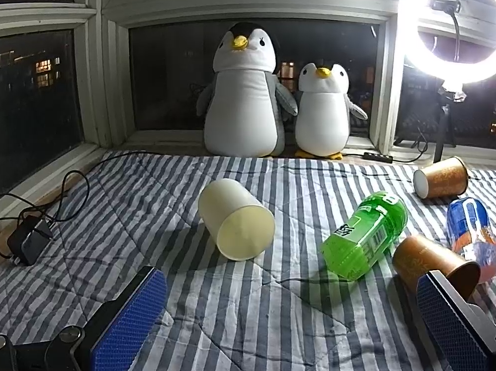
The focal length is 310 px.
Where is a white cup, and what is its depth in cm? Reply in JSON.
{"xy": [236, 221], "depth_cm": 33.8}
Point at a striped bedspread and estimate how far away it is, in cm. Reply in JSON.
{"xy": [270, 358], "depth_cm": 23.7}
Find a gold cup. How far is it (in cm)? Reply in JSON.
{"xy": [445, 178], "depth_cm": 48.8}
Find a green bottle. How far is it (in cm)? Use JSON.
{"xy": [352, 249], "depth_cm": 31.7}
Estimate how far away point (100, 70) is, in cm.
64.7
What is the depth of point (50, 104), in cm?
54.8
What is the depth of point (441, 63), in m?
0.57
